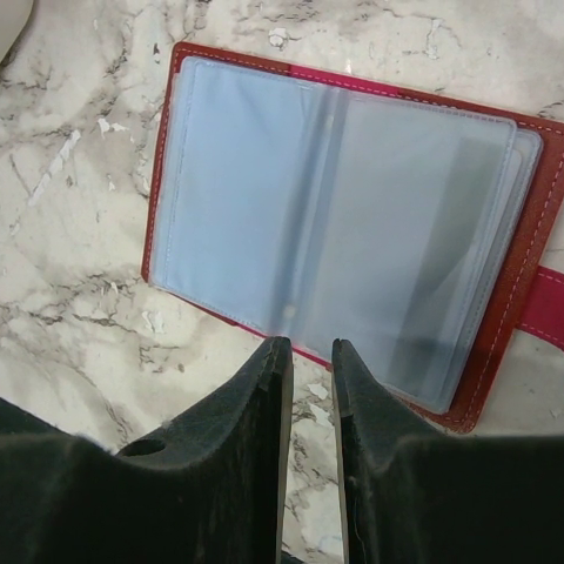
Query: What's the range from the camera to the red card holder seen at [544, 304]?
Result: Roughly 6.1 in.
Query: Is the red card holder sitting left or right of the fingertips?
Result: Right, judging by the image.
